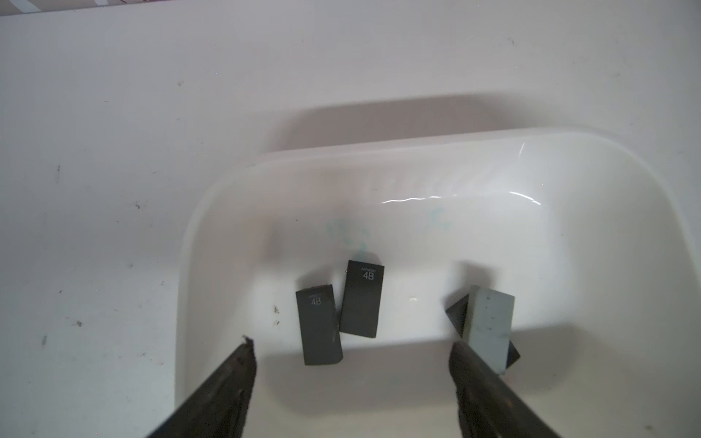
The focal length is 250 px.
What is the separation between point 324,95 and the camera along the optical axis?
20.7 cm

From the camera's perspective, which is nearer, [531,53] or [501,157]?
[501,157]

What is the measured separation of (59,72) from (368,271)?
31.1 cm

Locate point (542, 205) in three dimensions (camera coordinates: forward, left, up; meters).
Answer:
(0.179, -0.141, 0.006)

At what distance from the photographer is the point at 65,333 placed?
0.573ft

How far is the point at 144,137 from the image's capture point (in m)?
0.202

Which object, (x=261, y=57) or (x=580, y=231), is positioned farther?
(x=261, y=57)

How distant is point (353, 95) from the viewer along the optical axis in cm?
20.7

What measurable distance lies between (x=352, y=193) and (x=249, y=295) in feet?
0.315

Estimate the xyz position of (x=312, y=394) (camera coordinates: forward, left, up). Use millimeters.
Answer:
(163, 24, -112)

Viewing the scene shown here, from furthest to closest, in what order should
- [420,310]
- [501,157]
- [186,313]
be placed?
[420,310] → [501,157] → [186,313]

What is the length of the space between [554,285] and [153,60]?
1.193 feet

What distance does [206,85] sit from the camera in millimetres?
210

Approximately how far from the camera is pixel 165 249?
0.185m

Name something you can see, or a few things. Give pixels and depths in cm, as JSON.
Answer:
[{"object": "box floor", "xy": [474, 235], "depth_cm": 18.0}, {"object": "grey-blue eraser", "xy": [489, 326], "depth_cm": 15.1}]

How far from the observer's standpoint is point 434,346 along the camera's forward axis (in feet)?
0.549

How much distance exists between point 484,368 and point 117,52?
0.337 m

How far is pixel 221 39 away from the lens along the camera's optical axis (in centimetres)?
21.9
